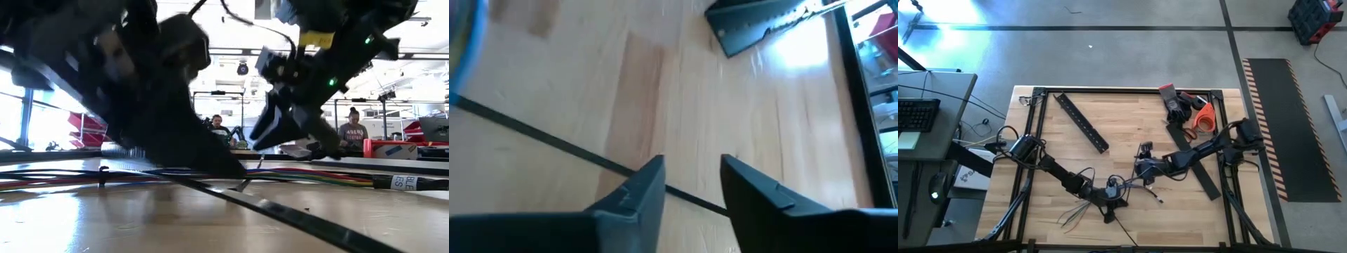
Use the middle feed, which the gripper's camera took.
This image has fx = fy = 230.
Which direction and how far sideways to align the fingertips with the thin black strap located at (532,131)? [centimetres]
Left: 8.1 cm.
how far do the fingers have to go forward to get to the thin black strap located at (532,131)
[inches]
About 0.4 in.
